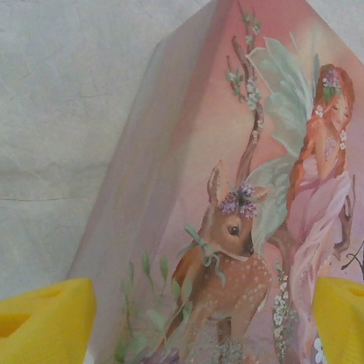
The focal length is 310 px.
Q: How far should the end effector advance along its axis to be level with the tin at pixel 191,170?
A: 0.027 m
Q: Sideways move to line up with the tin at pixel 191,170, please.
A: left by 0.004 m
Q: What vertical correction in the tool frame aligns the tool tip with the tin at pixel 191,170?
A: up by 0.029 m
